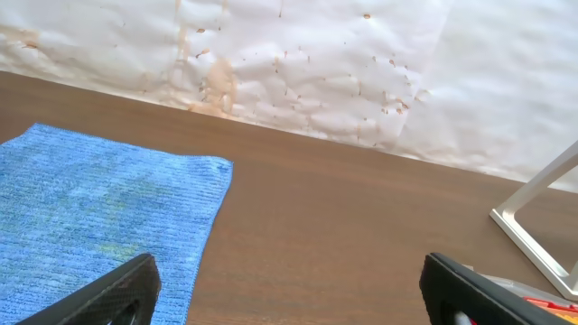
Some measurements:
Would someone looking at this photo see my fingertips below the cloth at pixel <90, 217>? yes
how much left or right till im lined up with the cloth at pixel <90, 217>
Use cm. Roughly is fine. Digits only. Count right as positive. -22
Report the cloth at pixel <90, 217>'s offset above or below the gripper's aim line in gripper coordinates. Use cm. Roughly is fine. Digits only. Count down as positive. 11
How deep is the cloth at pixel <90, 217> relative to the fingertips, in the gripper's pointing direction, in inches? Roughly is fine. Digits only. 7
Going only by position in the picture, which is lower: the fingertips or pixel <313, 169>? the fingertips
